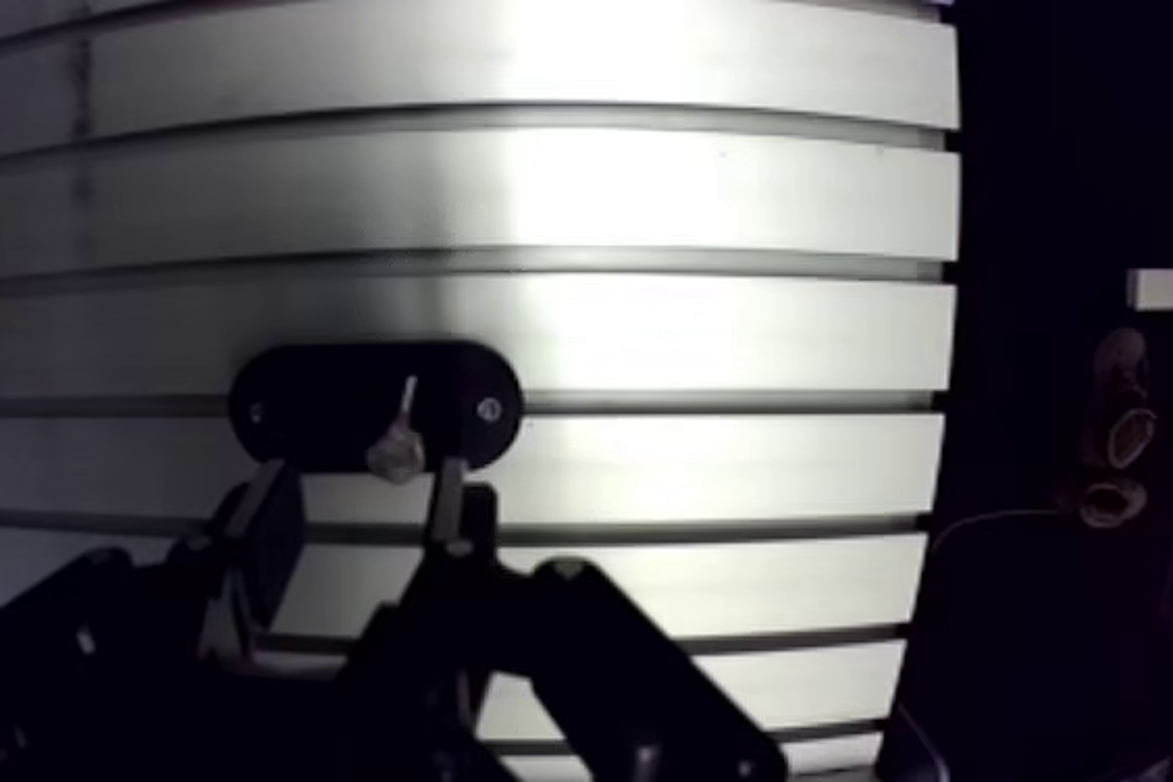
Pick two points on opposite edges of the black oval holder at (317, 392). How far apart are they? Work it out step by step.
Physical size ≈ 10.4 cm
Edges: (229, 406), (523, 406)
Size in pixels = 523 − 229 = 294 px
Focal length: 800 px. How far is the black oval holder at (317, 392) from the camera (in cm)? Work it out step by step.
Distance = focal length × physical size / size in pixels = 800 × 10.4 / 294 = 28.3 cm
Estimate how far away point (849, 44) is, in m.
0.243
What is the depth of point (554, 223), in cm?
26.3
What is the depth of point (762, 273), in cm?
27.0
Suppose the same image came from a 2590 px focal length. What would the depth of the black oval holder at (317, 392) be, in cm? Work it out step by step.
Distance = focal length × physical size / size in pixels = 2590 × 10.4 / 294 = 91.6 cm
